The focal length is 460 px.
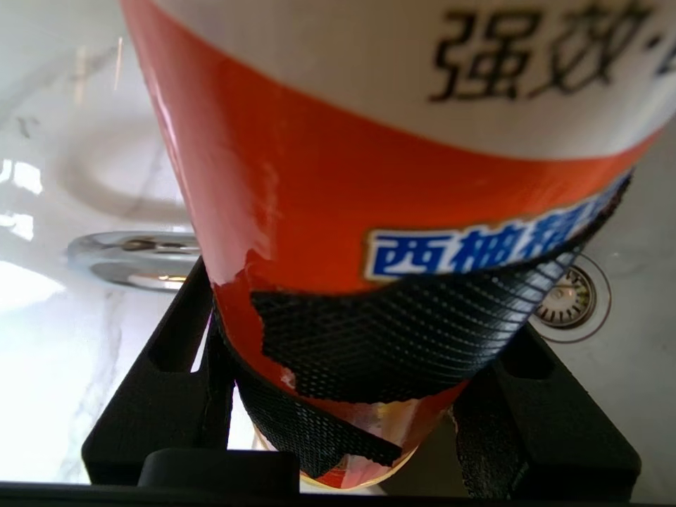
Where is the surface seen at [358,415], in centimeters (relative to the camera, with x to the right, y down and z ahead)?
(0.4, 2.9, 8.3)

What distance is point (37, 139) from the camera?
396 millimetres

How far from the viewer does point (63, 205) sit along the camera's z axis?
16.76 inches

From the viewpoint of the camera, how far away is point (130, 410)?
0.253ft

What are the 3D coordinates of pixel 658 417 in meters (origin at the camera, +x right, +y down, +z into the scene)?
(0.329, 0.170, 0.500)

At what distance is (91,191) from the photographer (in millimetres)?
437

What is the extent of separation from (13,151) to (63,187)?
0.051 m

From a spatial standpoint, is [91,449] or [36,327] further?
[36,327]

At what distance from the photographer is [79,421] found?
0.507 meters

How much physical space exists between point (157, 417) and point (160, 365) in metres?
0.013

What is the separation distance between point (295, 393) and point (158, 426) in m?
0.024

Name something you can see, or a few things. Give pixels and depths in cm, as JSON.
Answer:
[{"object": "drain strainer", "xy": [567, 299], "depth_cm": 56.9}]

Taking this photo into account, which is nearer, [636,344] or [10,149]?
[10,149]

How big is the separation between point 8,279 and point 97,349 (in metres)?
0.124

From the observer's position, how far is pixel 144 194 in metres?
0.470

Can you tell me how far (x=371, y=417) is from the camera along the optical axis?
0.274ft

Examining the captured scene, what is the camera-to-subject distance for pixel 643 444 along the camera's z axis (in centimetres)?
50.8

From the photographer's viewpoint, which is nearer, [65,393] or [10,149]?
[10,149]
